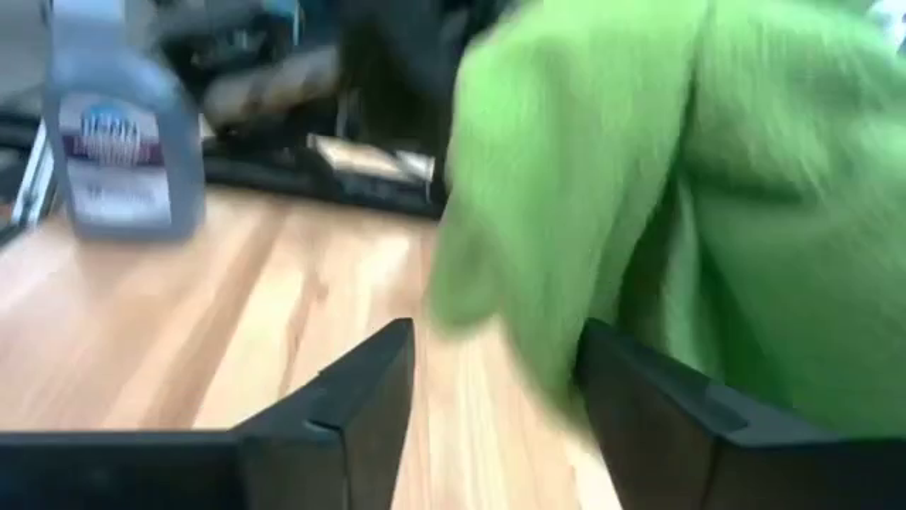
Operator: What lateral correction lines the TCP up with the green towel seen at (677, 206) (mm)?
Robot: right by 37 mm
